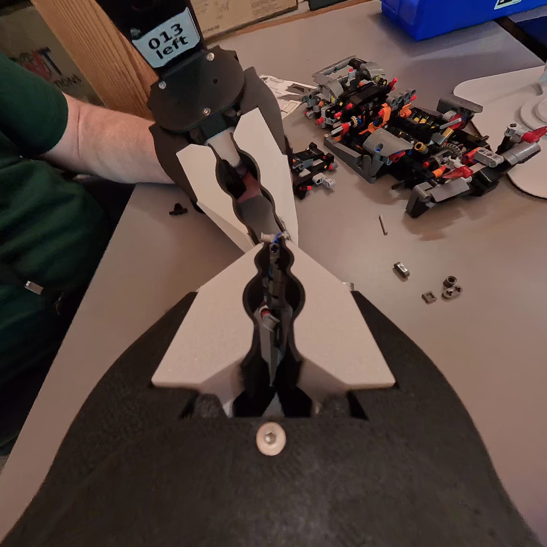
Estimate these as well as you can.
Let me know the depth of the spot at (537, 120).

26.6cm

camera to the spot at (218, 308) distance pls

8.7cm

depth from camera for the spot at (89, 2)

50.7cm

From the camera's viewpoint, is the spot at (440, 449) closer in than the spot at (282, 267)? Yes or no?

Yes

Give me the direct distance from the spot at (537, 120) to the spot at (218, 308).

39.8cm

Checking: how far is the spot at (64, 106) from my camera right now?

31.8cm

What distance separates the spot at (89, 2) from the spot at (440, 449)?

86.8cm

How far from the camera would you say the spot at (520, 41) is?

36.2cm

